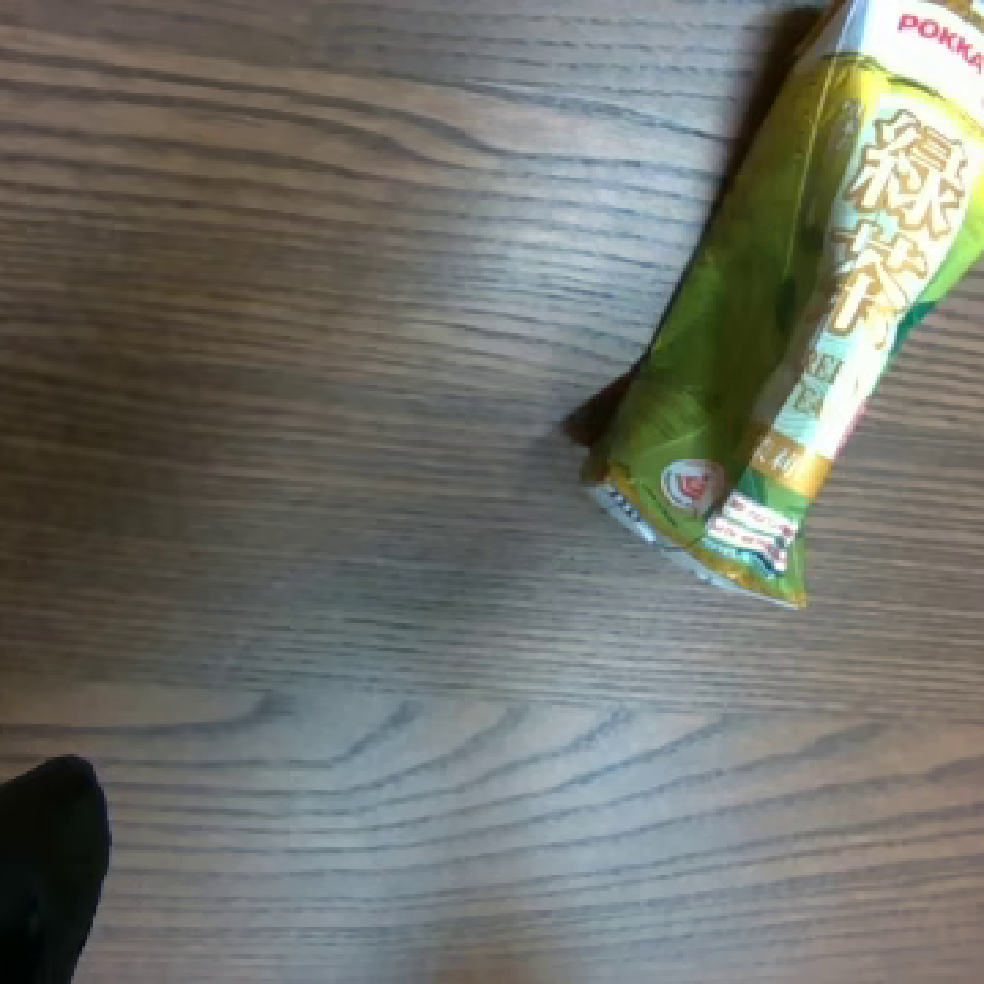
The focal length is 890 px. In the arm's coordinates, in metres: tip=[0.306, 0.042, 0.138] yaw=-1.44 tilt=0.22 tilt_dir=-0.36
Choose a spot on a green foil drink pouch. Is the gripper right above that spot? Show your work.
Green foil drink pouch: pixel (925, 99)
Spot straight below the gripper: (495, 476)
Offset right in the image ≈ 0.082 m
Offset up in the image ≈ 0.087 m
Image right, in the arm's axes = (cos(yaw), sin(yaw)) = (cos(-1.44), sin(-1.44)) = (0.130, -0.991)
Image up, in the arm's axes = (-sin(yaw), cos(yaw)) = (0.991, 0.130)
Move = offset right × image right + offset up × image up = 0.082 × (0.130, -0.991) + 0.087 × (0.991, 0.130) = (0.097, -0.070) m
Goal = tip + move = (0.306, 0.042) + (0.097, -0.070) = (0.403, -0.028) m
Distance to move = √(0.097² + (-0.070)²) = 0.120 m
Lined up (within 0.02 m)? 0.120 ≥ 0.02, so no
